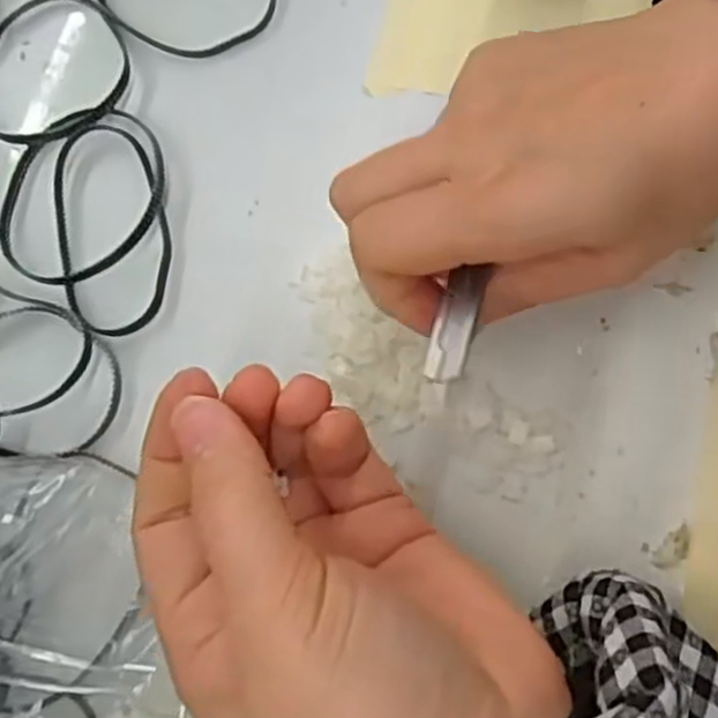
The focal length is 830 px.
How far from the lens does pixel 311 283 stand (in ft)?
0.927

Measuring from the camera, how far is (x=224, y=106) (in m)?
0.300

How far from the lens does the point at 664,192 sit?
7.94 inches

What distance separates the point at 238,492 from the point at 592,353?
12.1 centimetres

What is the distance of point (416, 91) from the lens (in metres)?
0.287

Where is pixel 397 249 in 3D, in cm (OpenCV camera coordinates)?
(1.1, -3.0, 22.6)

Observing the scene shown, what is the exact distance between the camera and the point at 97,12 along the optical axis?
1.021 feet

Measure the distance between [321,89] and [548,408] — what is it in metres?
0.138

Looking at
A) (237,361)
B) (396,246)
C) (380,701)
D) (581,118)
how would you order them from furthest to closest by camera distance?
(237,361)
(396,246)
(581,118)
(380,701)

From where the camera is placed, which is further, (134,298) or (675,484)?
(134,298)

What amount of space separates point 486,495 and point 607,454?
39 mm

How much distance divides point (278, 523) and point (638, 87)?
0.449 feet

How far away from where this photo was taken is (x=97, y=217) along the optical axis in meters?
0.296

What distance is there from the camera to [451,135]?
0.706ft

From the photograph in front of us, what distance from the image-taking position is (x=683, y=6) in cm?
20.6

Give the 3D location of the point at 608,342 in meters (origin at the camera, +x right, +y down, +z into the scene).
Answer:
(0.080, -0.006, 0.260)

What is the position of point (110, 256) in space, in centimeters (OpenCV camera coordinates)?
(-8.0, -3.6, 29.3)

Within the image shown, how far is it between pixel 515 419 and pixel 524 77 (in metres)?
0.106

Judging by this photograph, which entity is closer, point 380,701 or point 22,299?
point 380,701

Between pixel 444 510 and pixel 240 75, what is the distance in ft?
0.548

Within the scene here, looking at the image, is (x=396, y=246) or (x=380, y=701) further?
(x=396, y=246)

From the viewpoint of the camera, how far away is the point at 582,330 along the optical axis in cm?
26.2

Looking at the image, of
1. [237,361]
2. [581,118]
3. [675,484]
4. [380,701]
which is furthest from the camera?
[237,361]
